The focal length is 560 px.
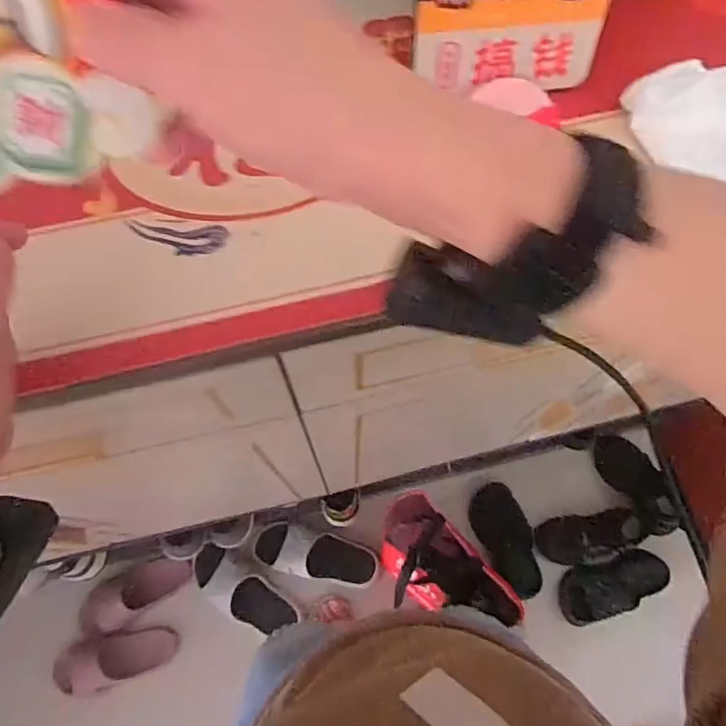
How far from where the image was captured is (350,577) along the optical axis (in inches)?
48.22

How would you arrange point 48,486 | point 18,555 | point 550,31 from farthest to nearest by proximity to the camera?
point 48,486 → point 550,31 → point 18,555

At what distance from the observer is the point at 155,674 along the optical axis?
3.911 ft

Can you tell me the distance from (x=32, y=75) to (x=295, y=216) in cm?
18.0

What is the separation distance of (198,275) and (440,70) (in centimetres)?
20.3

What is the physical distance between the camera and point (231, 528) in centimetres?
118.0

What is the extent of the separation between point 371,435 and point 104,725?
2.712 feet

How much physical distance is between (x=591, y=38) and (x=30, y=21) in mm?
326

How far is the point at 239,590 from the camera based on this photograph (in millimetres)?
1191

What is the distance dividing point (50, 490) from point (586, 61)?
86.2 cm

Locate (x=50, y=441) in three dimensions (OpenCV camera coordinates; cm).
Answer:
(-22.1, 5.6, 39.3)

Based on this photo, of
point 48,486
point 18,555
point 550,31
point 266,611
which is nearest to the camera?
point 18,555

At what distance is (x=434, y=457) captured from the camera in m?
1.095

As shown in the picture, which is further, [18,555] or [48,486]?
[48,486]

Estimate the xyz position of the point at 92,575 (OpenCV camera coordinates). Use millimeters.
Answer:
(-574, 452, 1181)

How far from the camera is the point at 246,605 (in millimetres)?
1198

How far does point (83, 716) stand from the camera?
1156 mm

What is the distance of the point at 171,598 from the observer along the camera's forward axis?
122.0cm

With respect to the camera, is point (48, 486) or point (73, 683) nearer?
point (48, 486)

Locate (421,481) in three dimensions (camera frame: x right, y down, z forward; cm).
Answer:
(11.6, 23.8, 111.5)

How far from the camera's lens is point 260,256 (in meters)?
0.347

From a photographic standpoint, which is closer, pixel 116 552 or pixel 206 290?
pixel 206 290

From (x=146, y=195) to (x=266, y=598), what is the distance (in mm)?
1057
